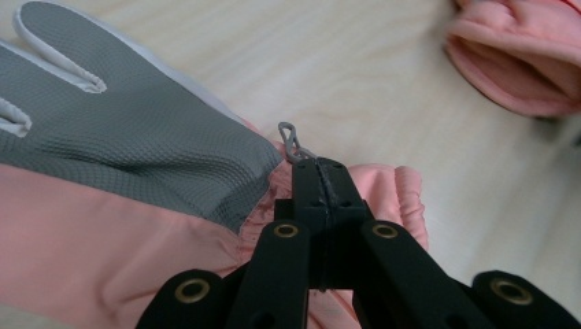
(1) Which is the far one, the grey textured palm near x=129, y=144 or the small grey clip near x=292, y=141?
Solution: the small grey clip
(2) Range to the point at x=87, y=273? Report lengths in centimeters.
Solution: 9.6 centimeters
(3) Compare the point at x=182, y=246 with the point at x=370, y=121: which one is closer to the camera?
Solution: the point at x=182, y=246
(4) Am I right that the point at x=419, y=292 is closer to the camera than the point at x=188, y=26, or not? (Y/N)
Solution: Y
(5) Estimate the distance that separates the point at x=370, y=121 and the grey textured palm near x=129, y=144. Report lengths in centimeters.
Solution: 12.5 centimeters
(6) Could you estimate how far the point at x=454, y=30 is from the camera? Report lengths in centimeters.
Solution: 18.3 centimeters
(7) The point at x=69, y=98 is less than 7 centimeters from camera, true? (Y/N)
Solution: N
